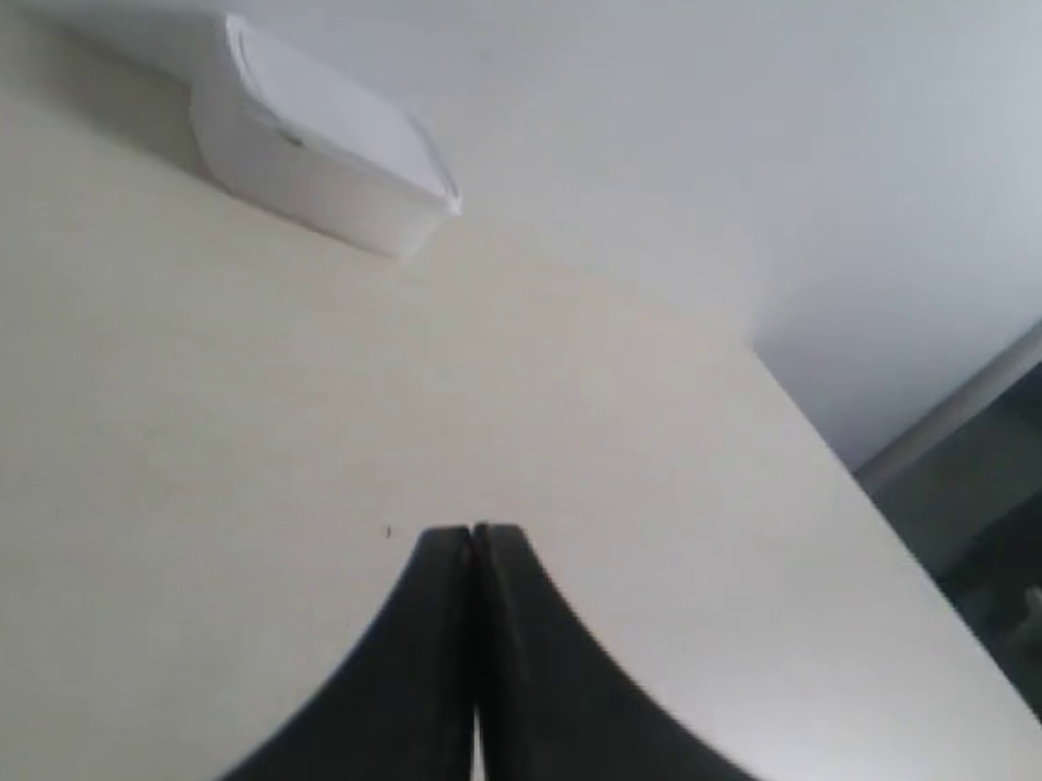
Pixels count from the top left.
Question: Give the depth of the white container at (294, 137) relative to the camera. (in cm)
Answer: 55.7

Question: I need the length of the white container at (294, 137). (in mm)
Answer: 196

